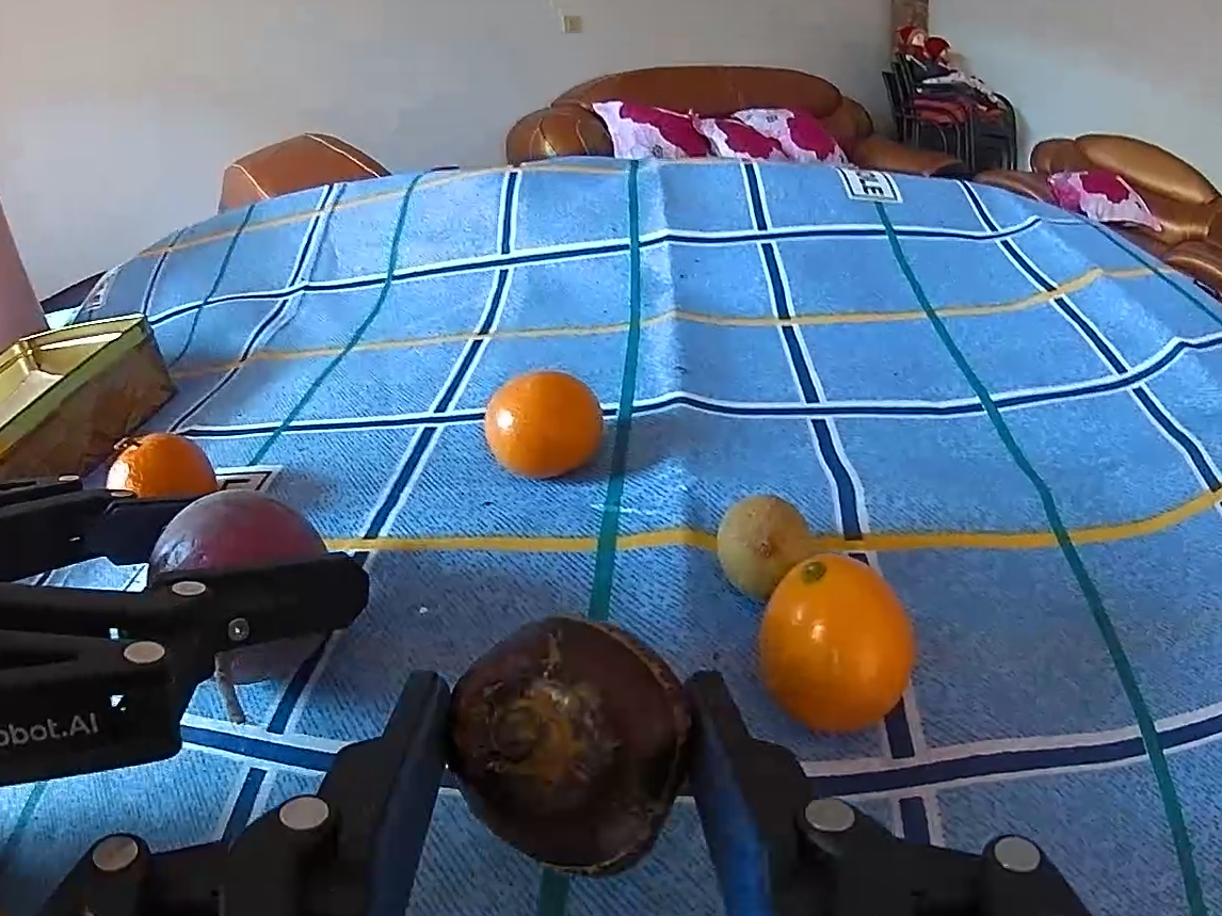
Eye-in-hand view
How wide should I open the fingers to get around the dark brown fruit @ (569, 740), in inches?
1.6
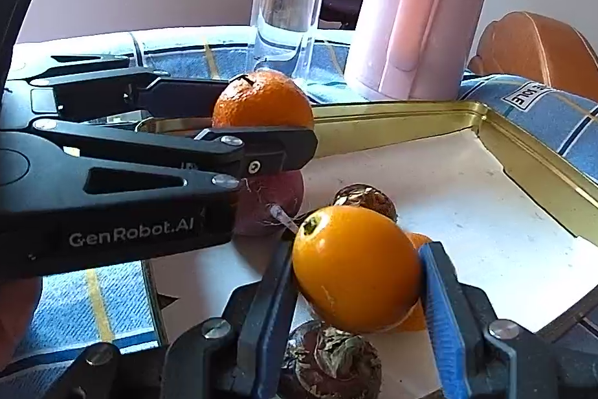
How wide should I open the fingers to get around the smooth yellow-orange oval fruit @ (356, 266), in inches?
1.3
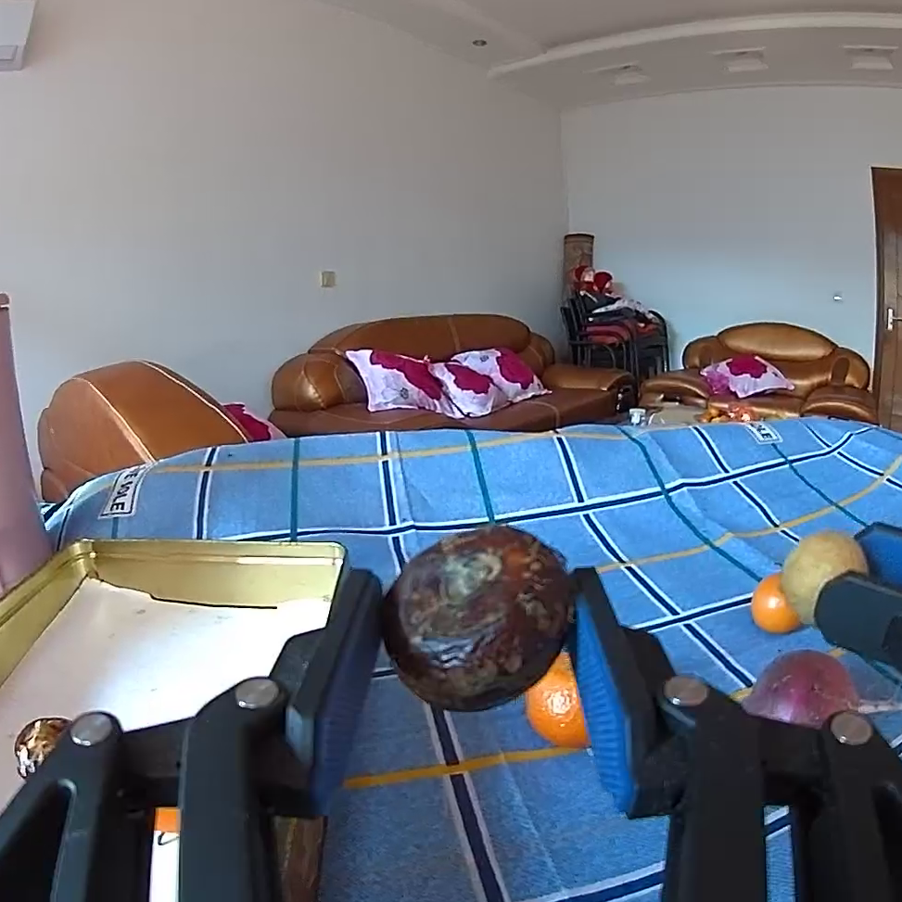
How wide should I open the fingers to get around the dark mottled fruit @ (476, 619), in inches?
1.5
